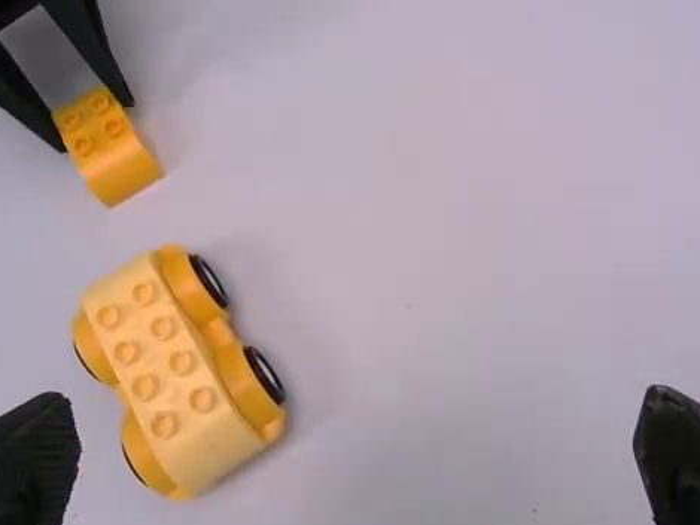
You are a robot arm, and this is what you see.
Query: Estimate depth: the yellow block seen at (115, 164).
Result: About 272 millimetres.
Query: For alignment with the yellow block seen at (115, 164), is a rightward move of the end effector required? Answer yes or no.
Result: No.
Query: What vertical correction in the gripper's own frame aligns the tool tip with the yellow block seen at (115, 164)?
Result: Down by 27 millimetres.
